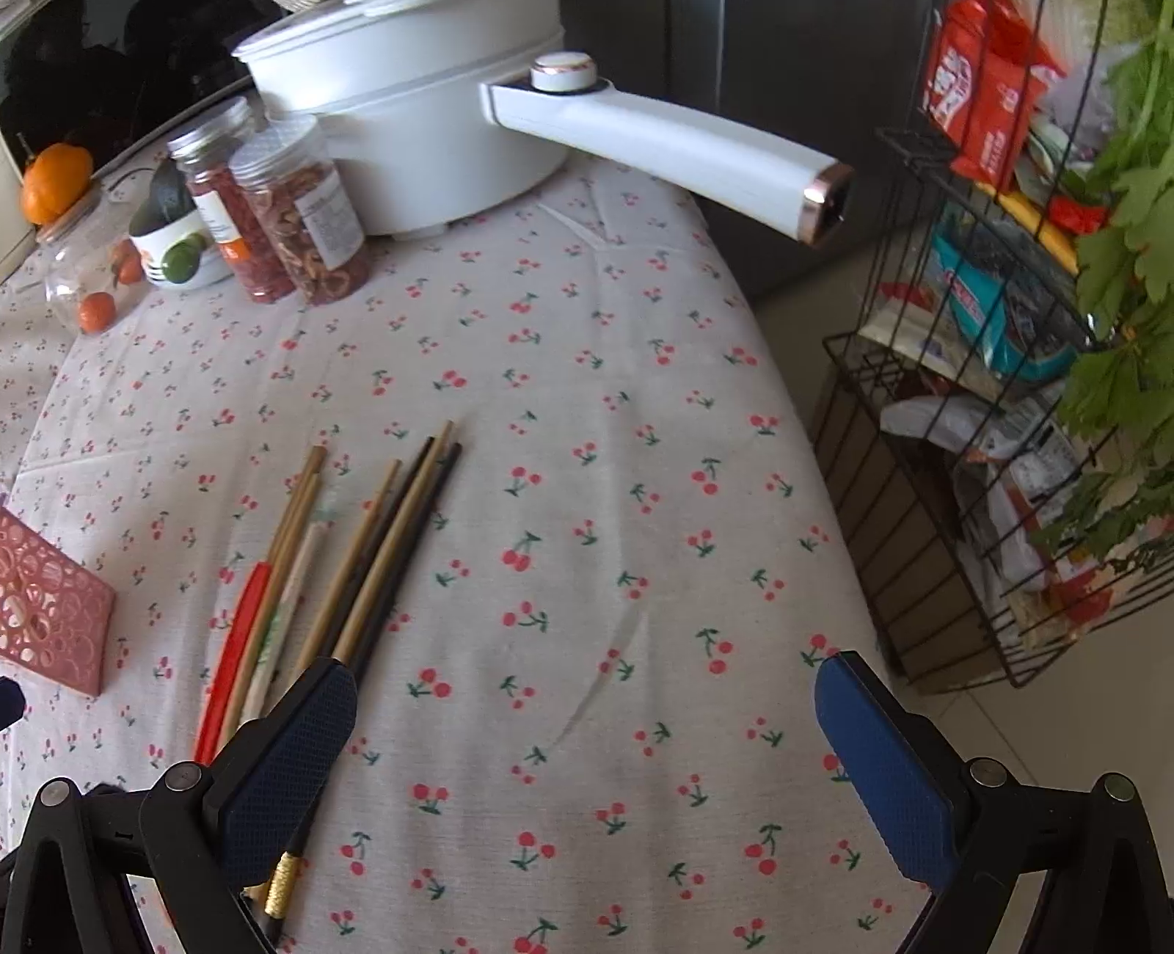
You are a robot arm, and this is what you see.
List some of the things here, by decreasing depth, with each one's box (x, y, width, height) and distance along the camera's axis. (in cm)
black wire rack: [814, 0, 360, 692], 30.6 cm
white bowl: [131, 209, 101, 81], 27.9 cm
white electric pot: [234, 0, 617, 243], 25.1 cm
wooden chopstick: [218, 472, 103, 278], 24.0 cm
glass spice jar: [230, 117, 140, 188], 23.1 cm
wooden chopstick: [287, 459, 114, 230], 22.6 cm
glass spice jar: [168, 97, 126, 206], 21.5 cm
wooden chopstick: [333, 420, 121, 243], 20.9 cm
red chopstick: [194, 561, 77, 204], 20.8 cm

